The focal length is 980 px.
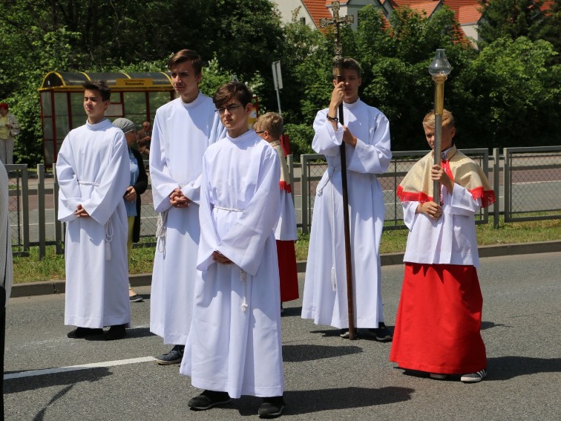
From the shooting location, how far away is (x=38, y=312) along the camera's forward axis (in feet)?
31.3

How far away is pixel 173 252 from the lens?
7.10m

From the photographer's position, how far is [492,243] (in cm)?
1361

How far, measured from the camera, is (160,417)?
5753 millimetres

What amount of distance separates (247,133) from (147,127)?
14.0m

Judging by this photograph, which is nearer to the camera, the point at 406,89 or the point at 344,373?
the point at 344,373

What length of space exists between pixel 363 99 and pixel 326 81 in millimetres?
2223

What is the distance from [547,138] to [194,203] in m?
32.2

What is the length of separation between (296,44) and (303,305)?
34468mm

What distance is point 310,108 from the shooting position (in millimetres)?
33783

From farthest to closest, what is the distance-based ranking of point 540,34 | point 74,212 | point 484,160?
1. point 540,34
2. point 484,160
3. point 74,212

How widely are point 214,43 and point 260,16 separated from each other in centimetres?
245

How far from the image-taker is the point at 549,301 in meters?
9.65

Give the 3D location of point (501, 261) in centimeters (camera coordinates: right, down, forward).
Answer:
(288, 67, 1282)

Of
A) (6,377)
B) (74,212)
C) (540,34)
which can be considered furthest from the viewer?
(540,34)

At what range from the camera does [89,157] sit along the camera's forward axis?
825 cm

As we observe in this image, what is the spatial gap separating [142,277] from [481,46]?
39273mm

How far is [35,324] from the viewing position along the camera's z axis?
29.3 ft

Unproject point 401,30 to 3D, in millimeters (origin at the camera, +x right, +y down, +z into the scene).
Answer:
(4311, -6381, 34913)

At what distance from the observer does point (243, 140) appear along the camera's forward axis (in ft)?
19.0

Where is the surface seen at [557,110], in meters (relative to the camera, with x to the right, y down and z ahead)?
(10.57, -3.82, 37.48)

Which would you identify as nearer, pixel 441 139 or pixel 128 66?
pixel 441 139
